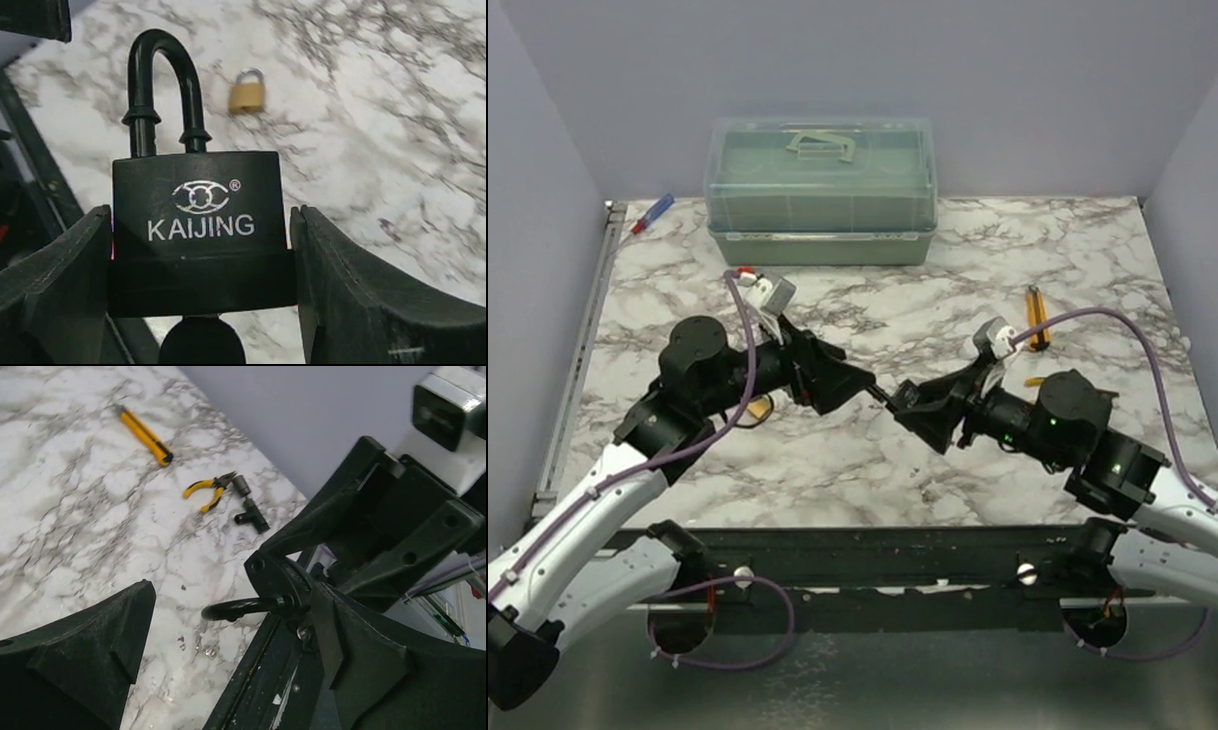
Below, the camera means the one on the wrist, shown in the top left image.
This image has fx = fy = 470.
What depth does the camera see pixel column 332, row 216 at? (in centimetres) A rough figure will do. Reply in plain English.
From the viewpoint of this photo, pixel column 332, row 216 is 41 cm away.
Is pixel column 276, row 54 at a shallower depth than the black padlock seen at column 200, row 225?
no
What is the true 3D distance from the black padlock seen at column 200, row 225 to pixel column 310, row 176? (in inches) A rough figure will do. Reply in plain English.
In the real scene, the black padlock seen at column 200, row 225 and pixel column 310, row 176 are separated by 12 in, point to point.
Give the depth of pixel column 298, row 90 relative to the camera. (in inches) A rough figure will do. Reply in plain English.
In this image, the depth of pixel column 298, row 90 is roughly 19 in.
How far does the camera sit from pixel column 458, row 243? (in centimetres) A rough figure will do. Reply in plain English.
From the viewpoint of this photo, pixel column 458, row 243 is 37 cm away.
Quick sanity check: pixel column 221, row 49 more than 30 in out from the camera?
no
